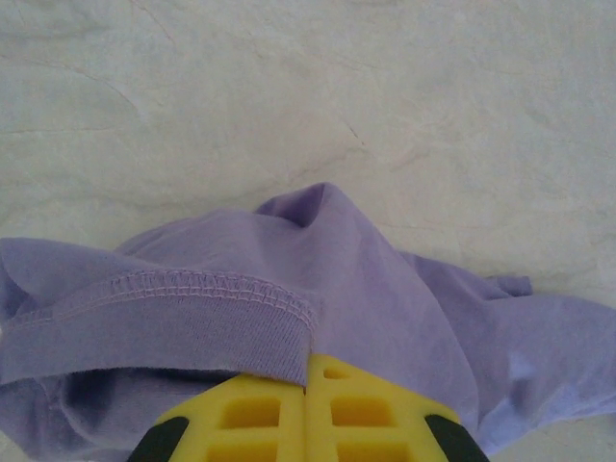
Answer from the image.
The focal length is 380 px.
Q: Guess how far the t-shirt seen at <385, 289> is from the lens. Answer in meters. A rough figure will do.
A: It's 0.23 meters away.
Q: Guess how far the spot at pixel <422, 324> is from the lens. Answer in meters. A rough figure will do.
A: It's 0.24 meters away.
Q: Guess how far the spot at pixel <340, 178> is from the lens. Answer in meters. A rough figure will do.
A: It's 0.30 meters away.
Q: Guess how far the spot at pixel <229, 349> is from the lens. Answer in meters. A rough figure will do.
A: It's 0.08 meters away.
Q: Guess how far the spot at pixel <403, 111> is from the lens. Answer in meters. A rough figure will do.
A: It's 0.31 meters away.
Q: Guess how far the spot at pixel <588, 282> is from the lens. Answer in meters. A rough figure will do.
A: It's 0.37 meters away.
